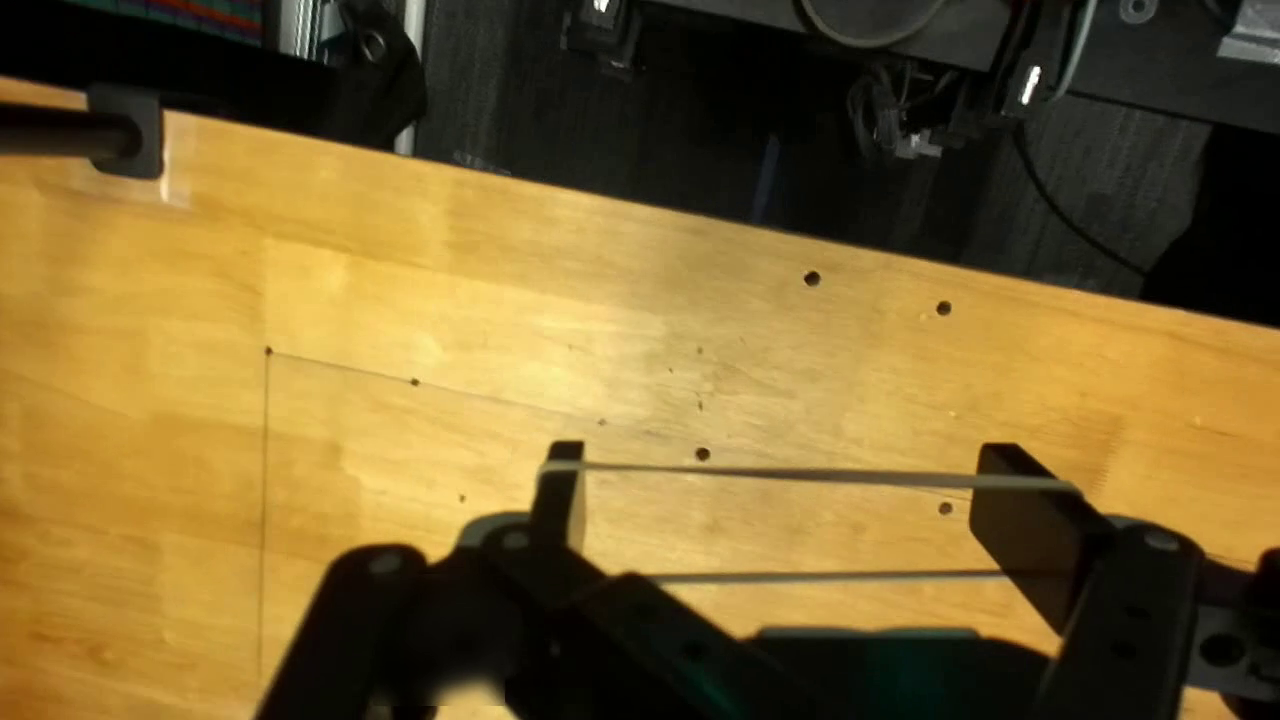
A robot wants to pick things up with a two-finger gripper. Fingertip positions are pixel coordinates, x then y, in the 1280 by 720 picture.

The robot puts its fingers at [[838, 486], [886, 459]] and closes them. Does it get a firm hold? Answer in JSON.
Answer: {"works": false, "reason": "slips"}

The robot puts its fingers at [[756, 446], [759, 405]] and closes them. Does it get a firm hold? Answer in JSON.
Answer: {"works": false, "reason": "misses"}

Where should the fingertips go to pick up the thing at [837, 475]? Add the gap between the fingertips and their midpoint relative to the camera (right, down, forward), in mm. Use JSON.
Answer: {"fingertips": [[874, 495], [876, 451]], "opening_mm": 30, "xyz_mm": [148, 70, 467]}

